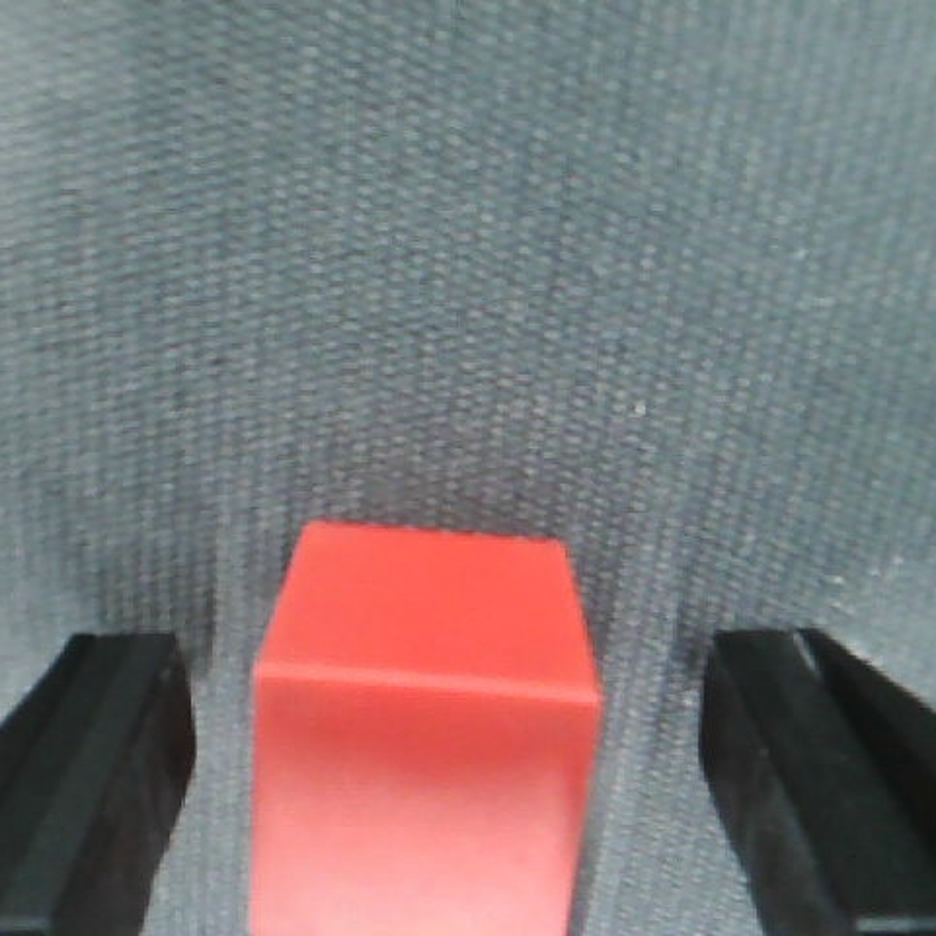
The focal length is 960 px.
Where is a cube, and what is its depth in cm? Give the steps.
Pixel: (426, 741)
Edges: (253, 728), (598, 734)
Size in the image = √((598 - 253)² + (734 - 728)²) = 345 px
True size ≈ 3.4 cm
Distance from the camera = focal length × true size / size in the image = 960 × 3.4 / 345 = 9.5 cm
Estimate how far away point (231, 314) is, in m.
0.12
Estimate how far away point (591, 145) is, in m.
0.11
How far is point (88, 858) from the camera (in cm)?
8.3
